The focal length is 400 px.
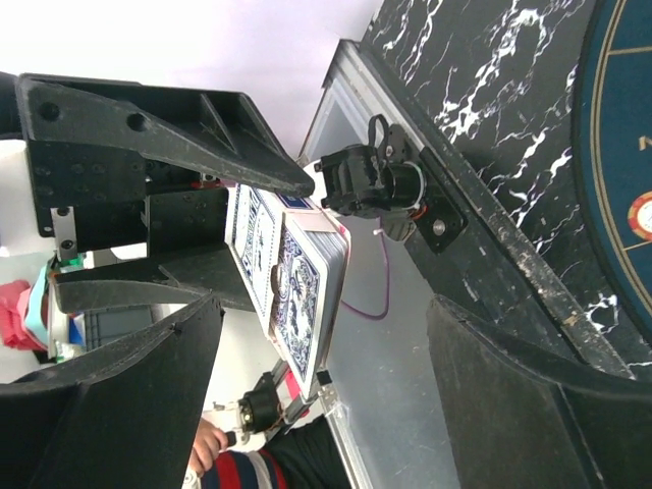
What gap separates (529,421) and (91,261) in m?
0.237

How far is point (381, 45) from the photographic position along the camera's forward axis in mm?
607

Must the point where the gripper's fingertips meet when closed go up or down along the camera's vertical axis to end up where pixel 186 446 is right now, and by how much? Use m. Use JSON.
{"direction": "down", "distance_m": 0.035}

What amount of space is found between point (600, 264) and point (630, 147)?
104 mm

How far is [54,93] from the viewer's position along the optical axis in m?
0.158

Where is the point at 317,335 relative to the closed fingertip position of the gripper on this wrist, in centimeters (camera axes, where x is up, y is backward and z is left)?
(-1.4, -0.5, 0.2)

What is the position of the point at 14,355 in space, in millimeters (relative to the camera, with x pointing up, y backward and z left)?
(-605, -2244, 1772)

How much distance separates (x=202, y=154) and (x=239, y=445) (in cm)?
106.2

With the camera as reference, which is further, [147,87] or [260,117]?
[260,117]

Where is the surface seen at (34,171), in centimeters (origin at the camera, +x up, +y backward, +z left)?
(3.5, -17.9, 13.3)

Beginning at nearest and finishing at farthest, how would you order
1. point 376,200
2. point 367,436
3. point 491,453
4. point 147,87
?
point 491,453 < point 147,87 < point 376,200 < point 367,436

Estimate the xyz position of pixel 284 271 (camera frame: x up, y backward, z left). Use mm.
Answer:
(-10, -175, 18)

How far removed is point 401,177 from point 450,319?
424 mm

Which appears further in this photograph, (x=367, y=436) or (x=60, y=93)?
(x=367, y=436)

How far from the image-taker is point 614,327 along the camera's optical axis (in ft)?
1.170

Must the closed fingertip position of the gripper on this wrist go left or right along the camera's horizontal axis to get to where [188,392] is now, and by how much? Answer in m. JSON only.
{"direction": "left", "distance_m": 0.037}

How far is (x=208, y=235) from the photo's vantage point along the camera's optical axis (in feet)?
0.838

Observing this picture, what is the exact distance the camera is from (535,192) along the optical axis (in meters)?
0.412

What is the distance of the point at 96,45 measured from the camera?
0.560 meters

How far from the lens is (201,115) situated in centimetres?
20.5

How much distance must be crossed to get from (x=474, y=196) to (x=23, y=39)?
2.033 ft

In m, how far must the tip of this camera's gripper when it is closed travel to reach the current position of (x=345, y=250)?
0.021

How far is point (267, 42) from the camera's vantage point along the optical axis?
644mm

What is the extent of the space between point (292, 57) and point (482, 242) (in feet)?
1.488

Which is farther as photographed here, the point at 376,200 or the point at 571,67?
the point at 376,200

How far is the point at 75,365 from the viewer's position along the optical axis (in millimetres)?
81

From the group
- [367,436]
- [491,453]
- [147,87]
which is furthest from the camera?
[367,436]
